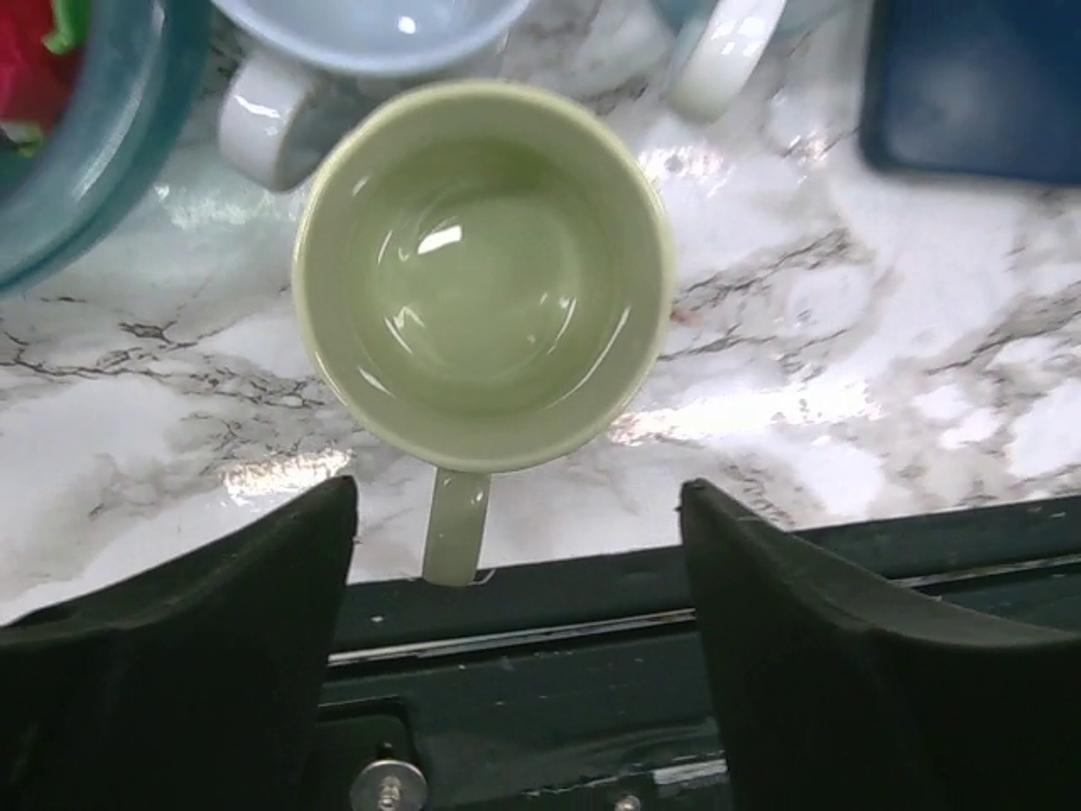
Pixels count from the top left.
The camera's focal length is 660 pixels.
If pixels are streamed from the bottom row upward, does the white mug at pixel (328, 59) arrive after the pale green mug at pixel (485, 262)?
Yes
Facing the same way as the lens, would the white mug at pixel (328, 59) be off to your right or left?
Left
Suppose a depth-based mist overlay is applied to the picture. Which of the white mug at pixel (328, 59) or the pale green mug at pixel (485, 262) would be hidden more by the mist?
The pale green mug
If the photo were rotated 90 degrees clockwise, which would be further right: the white mug at pixel (328, 59) or the pale green mug at pixel (485, 262)?
The white mug
